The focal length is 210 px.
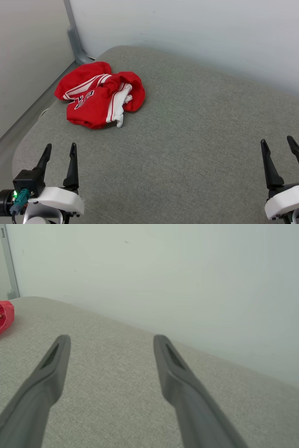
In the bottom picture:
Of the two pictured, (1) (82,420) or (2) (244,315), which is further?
(2) (244,315)

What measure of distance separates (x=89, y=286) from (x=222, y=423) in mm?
706

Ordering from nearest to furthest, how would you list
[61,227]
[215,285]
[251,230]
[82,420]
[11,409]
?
[11,409], [82,420], [251,230], [215,285], [61,227]

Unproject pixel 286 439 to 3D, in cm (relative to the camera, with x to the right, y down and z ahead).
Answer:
(16.4, 12.6, 28.3)

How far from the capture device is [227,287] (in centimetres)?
52.1

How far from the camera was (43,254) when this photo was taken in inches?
29.27

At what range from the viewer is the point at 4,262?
82.8 cm

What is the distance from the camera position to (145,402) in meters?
0.29

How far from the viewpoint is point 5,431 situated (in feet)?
0.18

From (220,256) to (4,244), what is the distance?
870 millimetres

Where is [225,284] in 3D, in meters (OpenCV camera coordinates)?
(0.174, -0.121, 0.520)

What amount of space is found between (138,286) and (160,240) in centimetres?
14.2

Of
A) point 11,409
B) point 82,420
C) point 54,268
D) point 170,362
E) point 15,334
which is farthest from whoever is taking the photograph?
point 54,268

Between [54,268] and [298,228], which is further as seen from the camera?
[54,268]

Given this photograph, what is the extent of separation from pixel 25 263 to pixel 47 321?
55.5 cm

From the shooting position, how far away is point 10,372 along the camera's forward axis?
0.969 feet

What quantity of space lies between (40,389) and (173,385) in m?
0.05

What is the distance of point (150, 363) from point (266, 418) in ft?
0.58

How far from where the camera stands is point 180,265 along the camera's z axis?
544 mm

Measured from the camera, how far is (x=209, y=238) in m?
0.49

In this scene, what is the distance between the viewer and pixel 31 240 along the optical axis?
2.434 feet

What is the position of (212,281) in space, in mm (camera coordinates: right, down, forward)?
(148, -133, 529)

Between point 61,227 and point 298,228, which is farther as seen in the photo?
point 61,227
